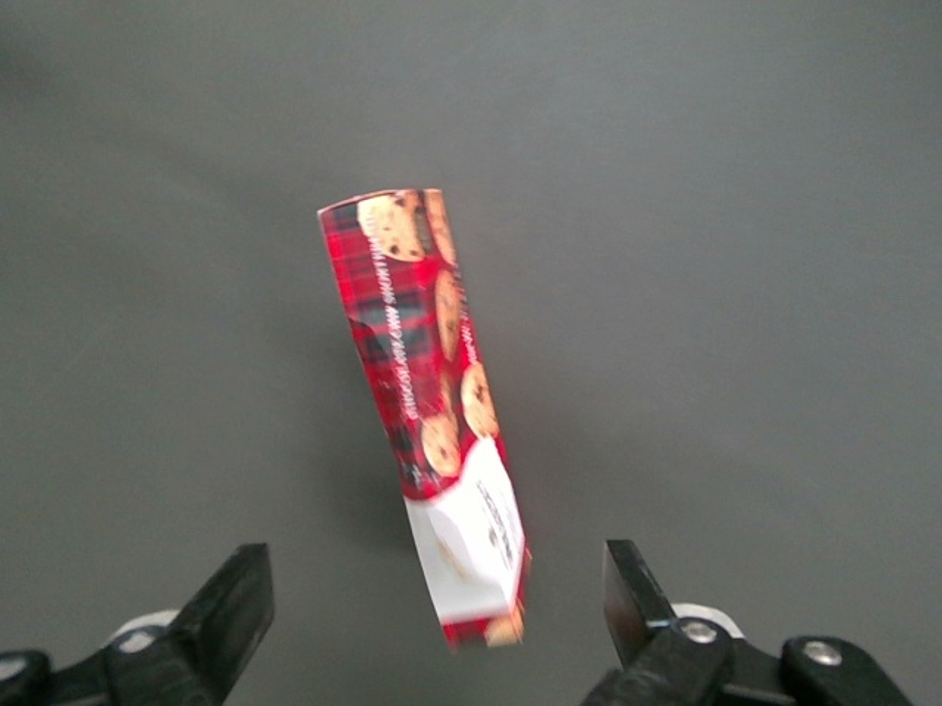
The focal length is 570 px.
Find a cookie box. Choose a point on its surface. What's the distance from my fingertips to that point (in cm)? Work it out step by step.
Where the fingertips would meet: pixel (432, 543), depth ≈ 16.3 cm
Cookie box: pixel (427, 396), depth ≈ 27.8 cm
Ahead = object depth − fingertip depth = 27.8 − 16.3 = 11.5 cm
Right of the fingertips ≈ -1.1 cm
Down from the fingertips ≈ -3.5 cm
Total distance = √(ahead² + right² + down²) = √(11.5² + (-1.1)² + (-3.5)²) = 12.1 cm
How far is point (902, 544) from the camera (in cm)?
37.2
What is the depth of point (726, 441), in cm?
36.9
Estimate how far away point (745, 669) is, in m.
0.099
